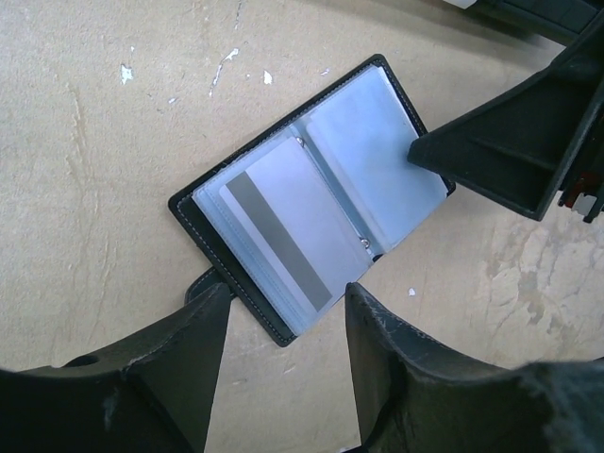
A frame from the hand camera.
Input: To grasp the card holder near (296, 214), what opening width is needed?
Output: 9.8cm
